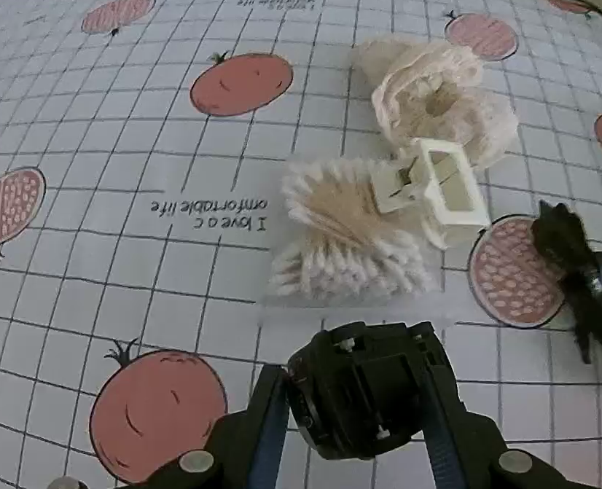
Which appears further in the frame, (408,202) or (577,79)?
(577,79)

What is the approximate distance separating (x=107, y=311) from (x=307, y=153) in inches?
5.60

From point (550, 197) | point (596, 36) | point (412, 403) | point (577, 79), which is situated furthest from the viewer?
point (596, 36)

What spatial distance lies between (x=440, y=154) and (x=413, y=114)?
4.0cm

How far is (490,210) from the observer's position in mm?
238

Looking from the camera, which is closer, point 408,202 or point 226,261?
point 408,202

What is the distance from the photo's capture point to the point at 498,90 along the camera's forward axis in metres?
0.287

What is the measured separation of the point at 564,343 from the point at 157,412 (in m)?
0.205

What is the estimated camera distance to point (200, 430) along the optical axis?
187 mm

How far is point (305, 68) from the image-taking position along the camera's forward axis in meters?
0.298

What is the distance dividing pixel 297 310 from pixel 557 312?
0.137m

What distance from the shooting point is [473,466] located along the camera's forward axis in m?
0.071

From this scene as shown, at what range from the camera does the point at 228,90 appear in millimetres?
289

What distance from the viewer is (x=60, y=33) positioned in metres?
0.346

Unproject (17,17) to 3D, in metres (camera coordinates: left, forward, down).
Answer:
(0.321, 0.377, -0.252)

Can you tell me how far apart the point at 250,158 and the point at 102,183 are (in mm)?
93

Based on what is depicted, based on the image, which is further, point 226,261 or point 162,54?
point 162,54

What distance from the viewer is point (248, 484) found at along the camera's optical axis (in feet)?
0.241

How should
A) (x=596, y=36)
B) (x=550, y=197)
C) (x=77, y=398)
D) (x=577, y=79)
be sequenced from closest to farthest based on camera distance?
(x=77, y=398) → (x=550, y=197) → (x=577, y=79) → (x=596, y=36)

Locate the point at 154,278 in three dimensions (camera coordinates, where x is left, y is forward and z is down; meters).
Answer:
(0.076, 0.224, 0.017)

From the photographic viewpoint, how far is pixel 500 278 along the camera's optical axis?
217 millimetres

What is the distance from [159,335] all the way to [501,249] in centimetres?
18.3

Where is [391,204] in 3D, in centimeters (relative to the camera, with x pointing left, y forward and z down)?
(-4.2, 20.7, -1.9)
